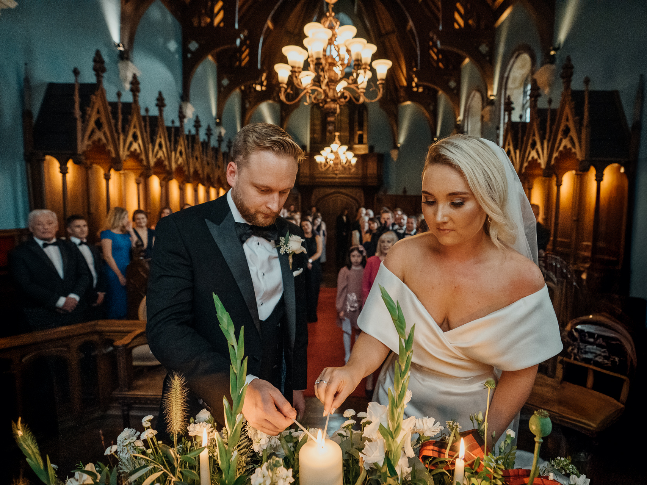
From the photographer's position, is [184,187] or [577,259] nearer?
[577,259]

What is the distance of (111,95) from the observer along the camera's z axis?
6.51m

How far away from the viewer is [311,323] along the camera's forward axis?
19.8 feet

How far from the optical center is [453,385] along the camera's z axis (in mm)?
1428

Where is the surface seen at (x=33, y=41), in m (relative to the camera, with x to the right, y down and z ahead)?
(-3.51, -2.44, 4.75)

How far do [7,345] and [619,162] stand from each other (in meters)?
6.11

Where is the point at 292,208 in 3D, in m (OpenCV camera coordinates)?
(-0.83, -0.91, 10.38)

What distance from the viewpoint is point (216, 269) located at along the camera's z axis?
1485 millimetres

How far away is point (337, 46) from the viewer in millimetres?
5320

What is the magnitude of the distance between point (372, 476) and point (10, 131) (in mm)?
5462

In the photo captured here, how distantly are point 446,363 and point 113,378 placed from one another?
286cm

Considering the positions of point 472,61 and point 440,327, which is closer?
point 440,327

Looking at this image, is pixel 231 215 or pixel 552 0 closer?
pixel 231 215

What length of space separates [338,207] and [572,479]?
1480 centimetres

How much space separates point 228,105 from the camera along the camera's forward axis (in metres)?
12.5

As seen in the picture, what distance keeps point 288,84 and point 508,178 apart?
601 inches

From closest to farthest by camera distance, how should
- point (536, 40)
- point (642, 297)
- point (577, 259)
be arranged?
point (642, 297), point (577, 259), point (536, 40)

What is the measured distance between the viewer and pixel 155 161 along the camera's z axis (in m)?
6.81

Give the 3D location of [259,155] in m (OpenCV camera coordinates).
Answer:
(-0.23, -0.31, 1.38)

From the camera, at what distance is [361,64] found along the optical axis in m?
5.50

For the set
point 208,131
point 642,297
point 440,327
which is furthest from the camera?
point 208,131

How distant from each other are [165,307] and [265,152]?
0.66 m

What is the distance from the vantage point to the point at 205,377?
48.8 inches
